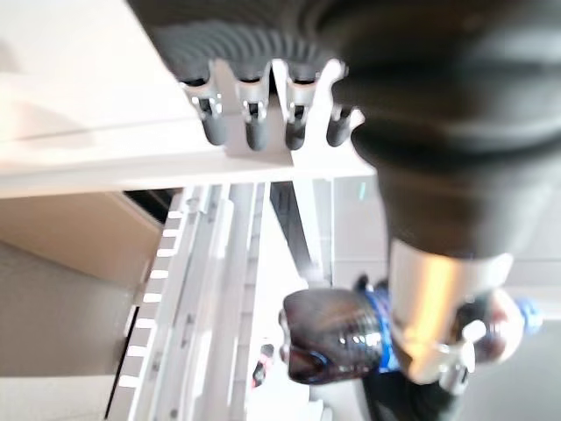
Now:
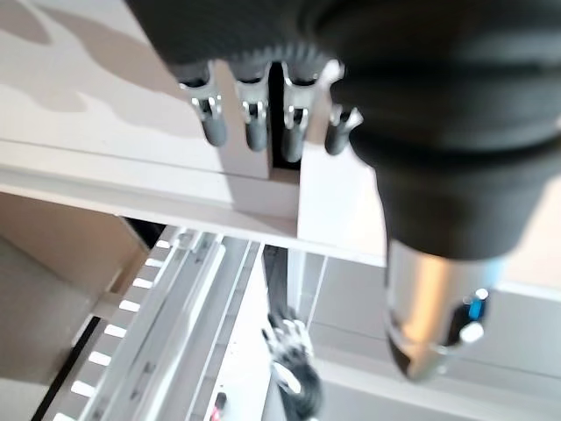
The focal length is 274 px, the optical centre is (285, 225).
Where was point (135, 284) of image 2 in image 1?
[159, 255]
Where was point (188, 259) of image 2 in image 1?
[200, 220]
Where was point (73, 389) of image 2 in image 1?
[128, 354]
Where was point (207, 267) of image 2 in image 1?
[220, 223]
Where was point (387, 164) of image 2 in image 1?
on the gripper
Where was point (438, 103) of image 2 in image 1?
on the gripper
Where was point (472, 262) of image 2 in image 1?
on the gripper
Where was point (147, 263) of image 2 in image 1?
[164, 234]
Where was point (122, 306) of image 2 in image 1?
[152, 276]
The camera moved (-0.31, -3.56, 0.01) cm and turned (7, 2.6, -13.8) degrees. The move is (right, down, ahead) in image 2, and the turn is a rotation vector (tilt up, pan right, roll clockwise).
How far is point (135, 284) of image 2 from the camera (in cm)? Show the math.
Match in image 1: (159, 255)
Lens distortion: small
Corrected for the turn = (159, 255) rotated by (-7, -2.6, 13.8) degrees = (134, 256)
Shift in y = 256 - 284 = -28 px
Pixels from centre = 256 - 225 = 31 px
Depth = (focal length * move down - pixels from centre * move ahead) / shift = (274 * (-3.56) - 31 * 0.01) / (-28) = (-975.44 - 0.31) / (-28) = -975.75 / (-28) = 34.8 cm
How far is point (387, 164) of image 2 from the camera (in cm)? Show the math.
Match in image 1: it moves with the camera, so can't triangulate
Estimated depth ~ 6.3 cm
